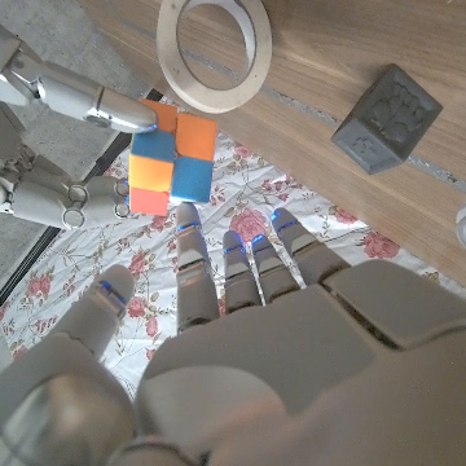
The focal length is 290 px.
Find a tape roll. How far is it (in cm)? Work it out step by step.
Location: (215, 101)
Edge pixels: (158, 56), (271, 56)
Apparent size = 271 - 158 = 113 px
Physical size ≈ 11.2 cm
Depth = focal length × physical size / apparent size = 290 × 11.2 / 113 = 28.7 cm
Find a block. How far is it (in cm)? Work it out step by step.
Location: (396, 110)
Edge pixels: (360, 99), (414, 147)
Apparent size = √((414 - 360)² + (147 - 99)²) = 72 px
Physical size ≈ 5.6 cm
Depth = focal length × physical size / apparent size = 290 × 5.6 / 72 = 22.6 cm
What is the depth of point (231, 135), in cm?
71.1
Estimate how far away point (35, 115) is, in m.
0.790
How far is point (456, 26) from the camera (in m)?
0.184
